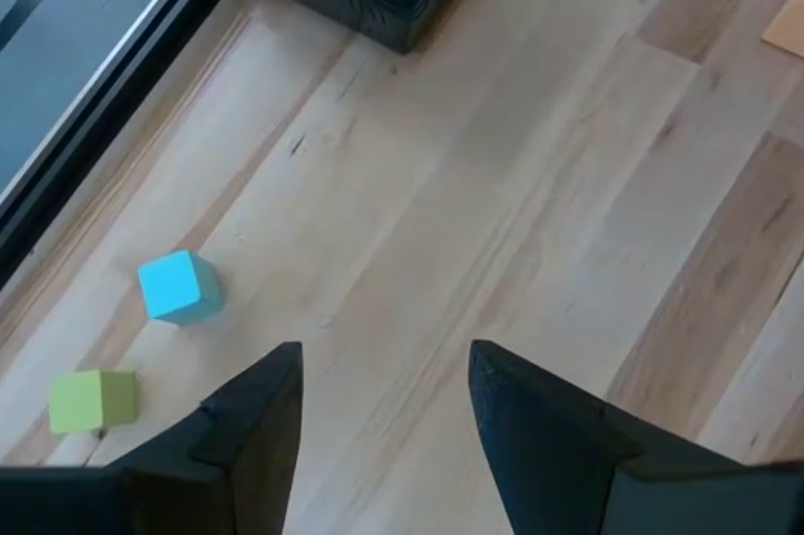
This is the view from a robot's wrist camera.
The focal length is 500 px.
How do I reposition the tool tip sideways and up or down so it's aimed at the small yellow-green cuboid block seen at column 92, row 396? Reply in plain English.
5.5 inches left and 3.4 inches down to line up with the small yellow-green cuboid block seen at column 92, row 396.

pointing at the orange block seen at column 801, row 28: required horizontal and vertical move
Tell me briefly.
Jog 8.6 inches right and 3.6 inches up.

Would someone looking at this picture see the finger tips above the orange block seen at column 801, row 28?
No.

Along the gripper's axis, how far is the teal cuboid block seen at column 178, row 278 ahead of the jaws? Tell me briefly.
Estimated 5.7 inches.

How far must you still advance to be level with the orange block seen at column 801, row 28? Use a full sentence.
The orange block seen at column 801, row 28 is 7.2 inches ahead.

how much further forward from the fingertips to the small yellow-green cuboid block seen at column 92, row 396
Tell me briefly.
Around 4.7 inches forward.

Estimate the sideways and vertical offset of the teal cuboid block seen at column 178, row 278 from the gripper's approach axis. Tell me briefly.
You'd move 3.9 inches left and 1.2 inches down.

